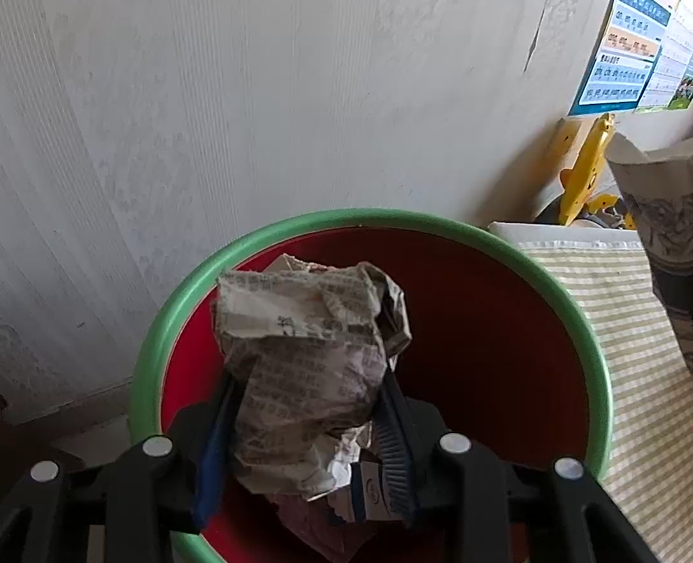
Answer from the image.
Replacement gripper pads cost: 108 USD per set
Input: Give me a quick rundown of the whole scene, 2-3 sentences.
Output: A black gripper is holding a wad of crumpled newspaper over a round bin with a green rim and a red inside. To the right there's a checked cloth with a yellow object at its far end, and a calendar hangs on the pale wall. More printed paper shows at the right edge.
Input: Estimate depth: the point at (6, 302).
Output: Estimated at 11.7 in.
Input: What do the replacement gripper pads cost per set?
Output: 108 USD per set
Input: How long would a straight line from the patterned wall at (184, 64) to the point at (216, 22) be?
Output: Looks like 1.6 in.
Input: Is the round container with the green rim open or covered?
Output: It's open, with no lid on it.
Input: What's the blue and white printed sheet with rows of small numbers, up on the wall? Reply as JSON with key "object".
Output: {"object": "calendar"}
